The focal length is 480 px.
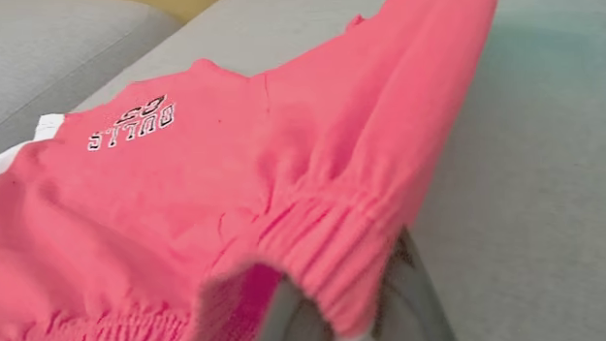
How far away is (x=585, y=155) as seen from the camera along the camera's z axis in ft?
0.841

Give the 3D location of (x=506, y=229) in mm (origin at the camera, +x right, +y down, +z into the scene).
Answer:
(101, 29, 227)

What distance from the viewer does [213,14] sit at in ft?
1.708

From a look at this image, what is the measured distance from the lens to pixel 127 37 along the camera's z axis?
0.633m

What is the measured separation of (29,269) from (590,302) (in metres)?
0.241

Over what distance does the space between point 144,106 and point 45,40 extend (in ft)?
1.189

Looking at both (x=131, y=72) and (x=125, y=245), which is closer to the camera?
(x=125, y=245)

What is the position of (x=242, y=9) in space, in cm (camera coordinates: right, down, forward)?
(-6.3, -17.2, 50.7)

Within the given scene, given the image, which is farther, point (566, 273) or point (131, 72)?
point (131, 72)

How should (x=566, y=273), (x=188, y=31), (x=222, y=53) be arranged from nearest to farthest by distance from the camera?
(x=566, y=273), (x=222, y=53), (x=188, y=31)

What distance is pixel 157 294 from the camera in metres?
0.186

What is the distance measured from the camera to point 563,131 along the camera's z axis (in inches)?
10.69

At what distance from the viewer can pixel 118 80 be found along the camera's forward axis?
445 millimetres

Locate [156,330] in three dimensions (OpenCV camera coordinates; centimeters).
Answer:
(-5.0, 5.5, 17.0)

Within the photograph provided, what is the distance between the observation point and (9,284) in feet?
0.670

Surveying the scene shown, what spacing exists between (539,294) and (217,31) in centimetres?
38.3

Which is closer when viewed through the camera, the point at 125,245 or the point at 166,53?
the point at 125,245

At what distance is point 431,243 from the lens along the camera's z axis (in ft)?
0.742

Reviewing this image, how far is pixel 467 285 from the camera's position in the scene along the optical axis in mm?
208

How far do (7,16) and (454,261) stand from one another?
0.718 metres

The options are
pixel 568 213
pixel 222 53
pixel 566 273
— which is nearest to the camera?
pixel 566 273

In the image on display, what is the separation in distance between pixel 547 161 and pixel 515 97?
6.1cm

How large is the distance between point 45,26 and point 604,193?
2.179 ft
